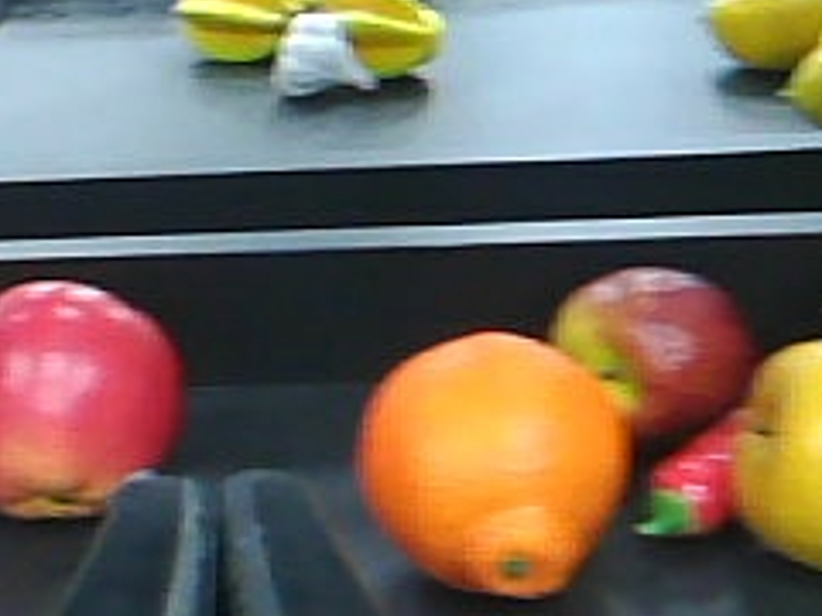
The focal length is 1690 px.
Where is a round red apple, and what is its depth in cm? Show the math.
Pixel: (53, 391)
Endpoints: (66, 282), (66, 515)
Apparent size = 515 - 282 = 233 px
Real size ≈ 9.2 cm
Distance = focal length × real size / apparent size = 1690 × 9.2 / 233 = 66.7 cm
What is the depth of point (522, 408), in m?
0.589
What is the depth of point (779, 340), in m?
0.762
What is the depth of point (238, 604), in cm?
9.7
